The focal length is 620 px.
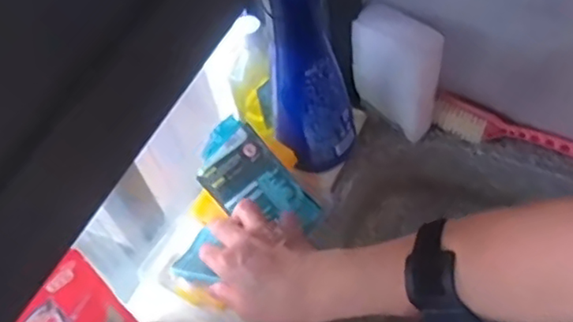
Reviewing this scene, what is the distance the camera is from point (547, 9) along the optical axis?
552mm

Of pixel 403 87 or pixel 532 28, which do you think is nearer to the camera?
pixel 532 28

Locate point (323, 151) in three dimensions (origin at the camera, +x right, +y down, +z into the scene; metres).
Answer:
(0.040, -0.010, 0.653)

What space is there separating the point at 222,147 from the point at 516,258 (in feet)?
1.088

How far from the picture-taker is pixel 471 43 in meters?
0.631

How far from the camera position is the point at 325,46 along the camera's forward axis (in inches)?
22.86

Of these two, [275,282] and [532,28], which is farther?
[532,28]

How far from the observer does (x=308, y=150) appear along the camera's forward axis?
65.4cm

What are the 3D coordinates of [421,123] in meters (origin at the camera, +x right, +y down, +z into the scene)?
(0.152, -0.042, 0.683)

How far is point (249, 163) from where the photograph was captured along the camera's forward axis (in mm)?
612

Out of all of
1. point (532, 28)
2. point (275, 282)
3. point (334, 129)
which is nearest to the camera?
point (275, 282)

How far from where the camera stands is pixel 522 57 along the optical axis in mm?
619

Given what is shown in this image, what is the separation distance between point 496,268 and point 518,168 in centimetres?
33.9

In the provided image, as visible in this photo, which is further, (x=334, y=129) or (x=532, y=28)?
(x=334, y=129)

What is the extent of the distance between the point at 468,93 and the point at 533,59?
3.66 inches

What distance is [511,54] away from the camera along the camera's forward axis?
2.037ft

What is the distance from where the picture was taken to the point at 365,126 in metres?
0.731

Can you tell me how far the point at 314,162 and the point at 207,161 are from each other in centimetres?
11.7

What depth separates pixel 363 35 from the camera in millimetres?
633

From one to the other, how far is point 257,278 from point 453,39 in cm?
33.0

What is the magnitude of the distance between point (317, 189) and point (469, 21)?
23.3 centimetres

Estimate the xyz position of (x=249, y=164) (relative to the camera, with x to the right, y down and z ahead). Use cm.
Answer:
(-3.5, 0.3, 61.1)

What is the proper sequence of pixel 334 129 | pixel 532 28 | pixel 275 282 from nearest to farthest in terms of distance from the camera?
pixel 275 282 → pixel 532 28 → pixel 334 129
